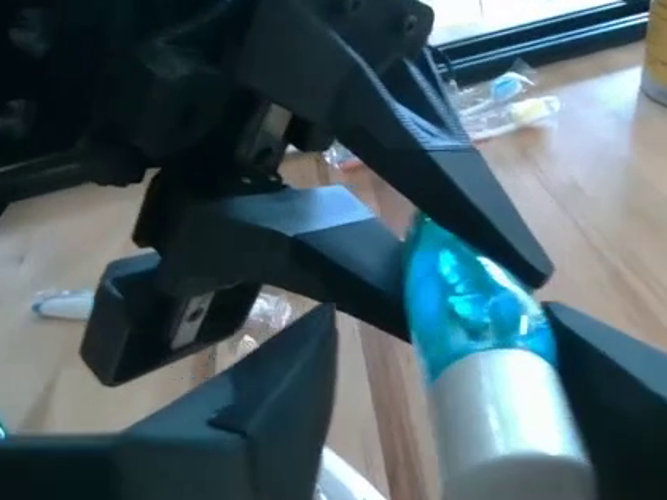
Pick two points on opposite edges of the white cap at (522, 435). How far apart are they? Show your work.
Actual size ~ 1.9 cm
Endpoints: (438, 445), (574, 430)
Apparent size = sqrt((574 - 438)**2 + (445 - 430)**2) = 137 px
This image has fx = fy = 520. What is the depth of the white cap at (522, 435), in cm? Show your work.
Distance = focal length * actual size / apparent size = 520 * 1.9 / 137 = 7.2 cm
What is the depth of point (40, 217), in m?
0.479
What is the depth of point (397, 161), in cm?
10.9
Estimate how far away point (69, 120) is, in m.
0.118
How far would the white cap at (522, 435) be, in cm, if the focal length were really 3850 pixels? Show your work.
Distance = focal length * actual size / apparent size = 3850 * 1.9 / 137 = 53.4 cm
